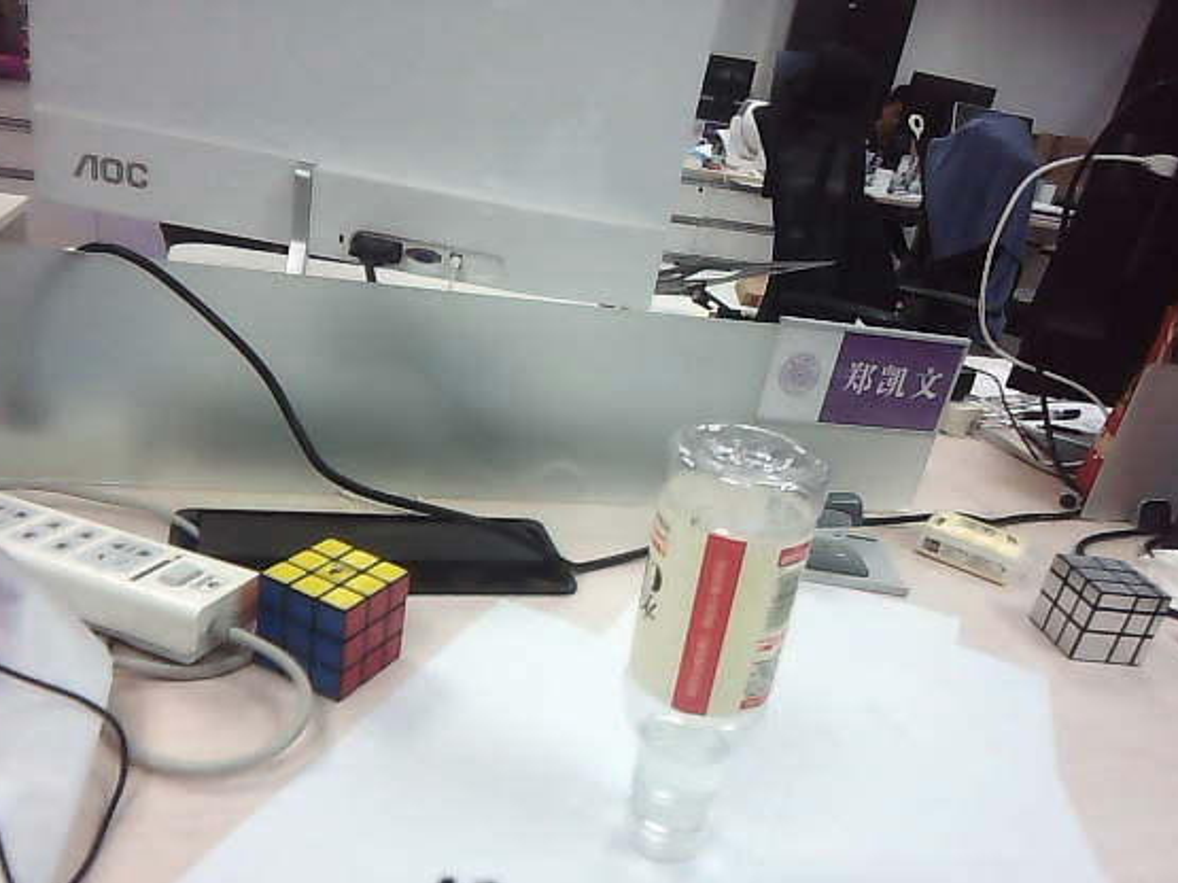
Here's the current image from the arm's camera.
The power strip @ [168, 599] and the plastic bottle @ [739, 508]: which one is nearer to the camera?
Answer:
Looks like the plastic bottle.
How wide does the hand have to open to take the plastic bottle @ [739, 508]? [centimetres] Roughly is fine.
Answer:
Close to 6 cm.
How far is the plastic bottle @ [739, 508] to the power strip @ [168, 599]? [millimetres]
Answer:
It's about 306 mm.
